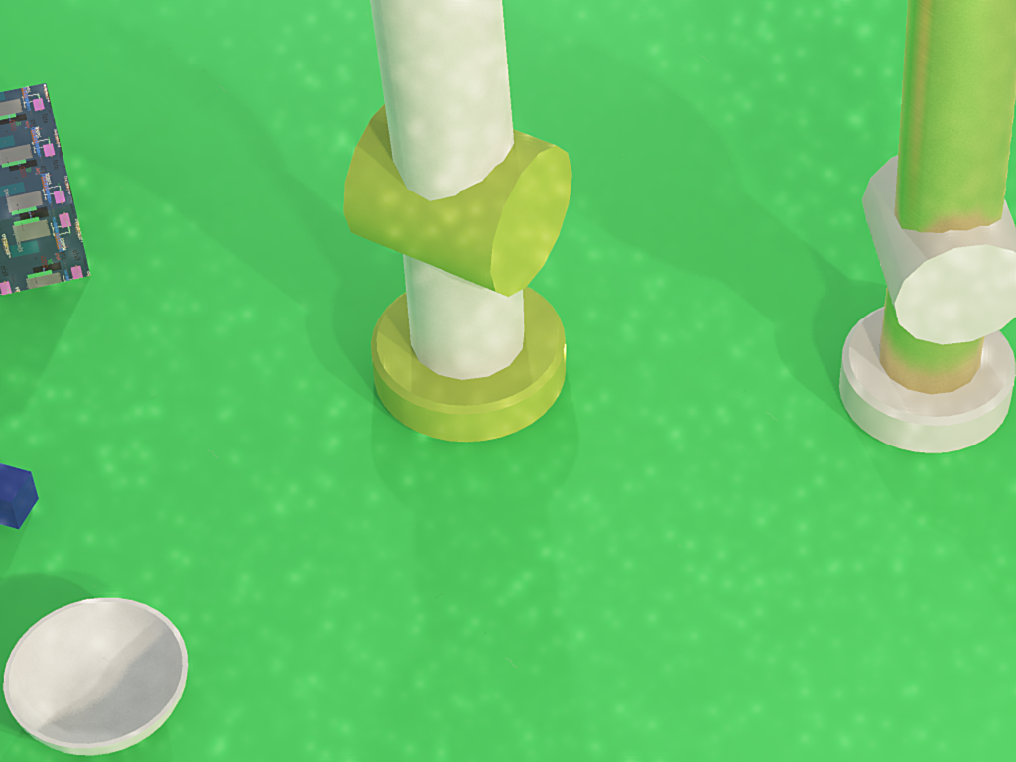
Input: Estimate the real-world distance between pixel (525, 122) and the bowl @ (96, 676).
Output: 57cm
Input: Estimate the real-world distance between pixel (868, 329) and pixel (30, 258).
Output: 58cm
Input: Estimate the real-world distance between pixel (178, 692) and pixel (65, 731).
Output: 8cm
Input: Estimate the real-world distance between pixel (820, 565) and pixel (253, 200).
Output: 51cm
Input: What's the camera's distance to the bowl @ (96, 676)?
Output: 144cm
Input: Under 80cm from the camera, pixel (30, 258)? True or false?
Output: false
Input: Which has the larger depth value, pixel (253, 200) or pixel (820, 565)?
Output: pixel (253, 200)
